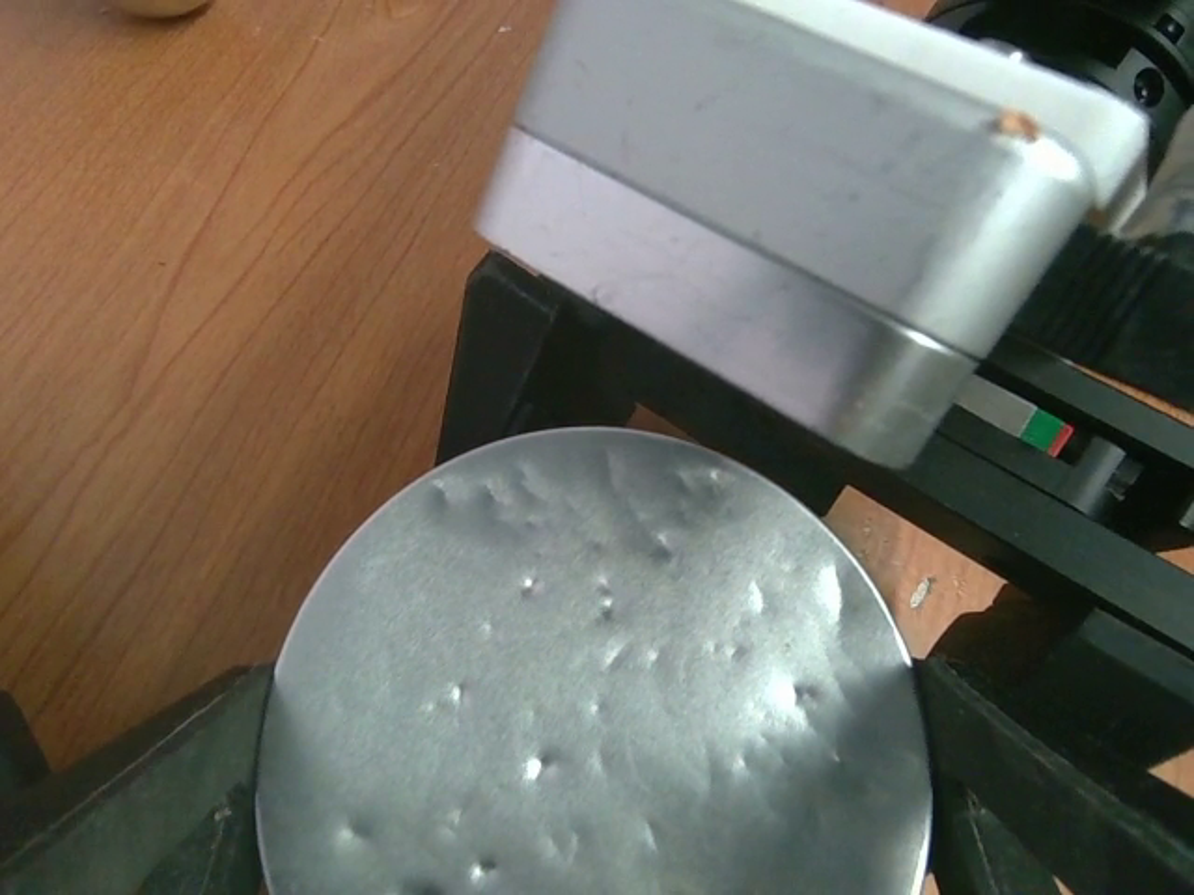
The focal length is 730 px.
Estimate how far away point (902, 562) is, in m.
0.18
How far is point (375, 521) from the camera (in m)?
0.10
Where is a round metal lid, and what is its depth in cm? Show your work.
Location: (590, 666)
Opposite edges: (278, 662), (909, 662)
Size in pixels = 909 - 278 = 631 px
Physical size ≈ 8.1 cm
Depth = focal length * physical size / size in pixels = 730 * 8.1 / 631 = 9.4 cm
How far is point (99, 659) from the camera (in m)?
0.15
